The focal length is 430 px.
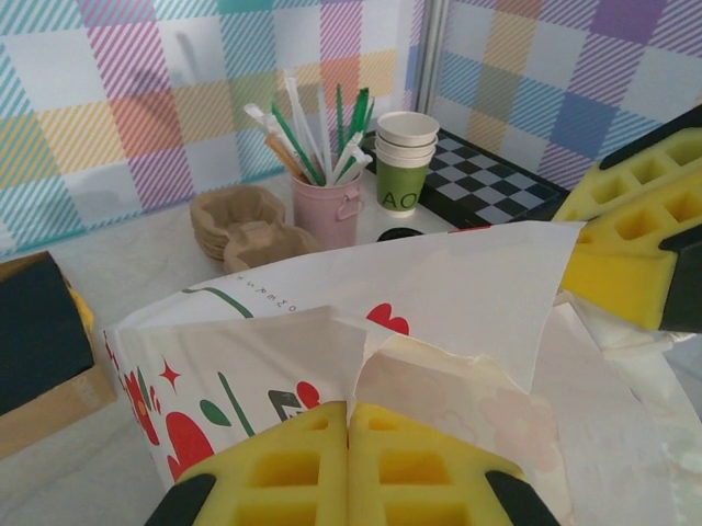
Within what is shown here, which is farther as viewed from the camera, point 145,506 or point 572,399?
point 145,506

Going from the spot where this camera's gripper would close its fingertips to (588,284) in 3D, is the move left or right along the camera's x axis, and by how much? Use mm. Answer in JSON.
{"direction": "right", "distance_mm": 78}

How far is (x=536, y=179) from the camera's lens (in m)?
0.715

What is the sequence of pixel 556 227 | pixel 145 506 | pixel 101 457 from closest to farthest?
pixel 556 227 → pixel 145 506 → pixel 101 457

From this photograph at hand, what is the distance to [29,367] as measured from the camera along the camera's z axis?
39.6 centimetres

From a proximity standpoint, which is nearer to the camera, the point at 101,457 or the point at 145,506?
the point at 145,506

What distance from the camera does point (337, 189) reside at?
53.0cm

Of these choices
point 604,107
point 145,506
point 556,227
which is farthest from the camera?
point 604,107

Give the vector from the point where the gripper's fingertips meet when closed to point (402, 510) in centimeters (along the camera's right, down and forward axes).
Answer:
(0.7, -0.2, -3.6)

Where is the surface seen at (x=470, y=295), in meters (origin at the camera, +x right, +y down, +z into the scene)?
(0.033, 0.008, 0.115)

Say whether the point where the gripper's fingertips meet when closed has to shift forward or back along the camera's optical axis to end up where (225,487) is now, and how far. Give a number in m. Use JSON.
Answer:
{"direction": "back", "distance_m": 0.033}

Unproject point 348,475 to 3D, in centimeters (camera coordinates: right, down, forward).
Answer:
(0.1, 3.1, 6.3)

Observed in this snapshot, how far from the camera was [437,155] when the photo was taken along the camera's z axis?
2.511 ft

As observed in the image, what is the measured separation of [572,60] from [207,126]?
1.933ft

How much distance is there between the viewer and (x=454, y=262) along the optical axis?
12.4cm

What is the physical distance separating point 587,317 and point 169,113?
650 mm

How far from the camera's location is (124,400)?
424mm

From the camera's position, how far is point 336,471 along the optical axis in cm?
6.3

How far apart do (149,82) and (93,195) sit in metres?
0.186

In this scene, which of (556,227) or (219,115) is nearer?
(556,227)

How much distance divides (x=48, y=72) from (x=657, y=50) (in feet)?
2.620

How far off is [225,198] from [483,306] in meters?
0.497

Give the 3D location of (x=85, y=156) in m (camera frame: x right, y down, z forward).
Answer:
(-0.366, -0.153, 0.602)

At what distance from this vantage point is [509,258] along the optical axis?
0.403 ft

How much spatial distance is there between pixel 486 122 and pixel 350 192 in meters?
0.447

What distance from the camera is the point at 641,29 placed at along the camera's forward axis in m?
0.591

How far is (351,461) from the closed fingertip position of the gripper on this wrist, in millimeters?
27
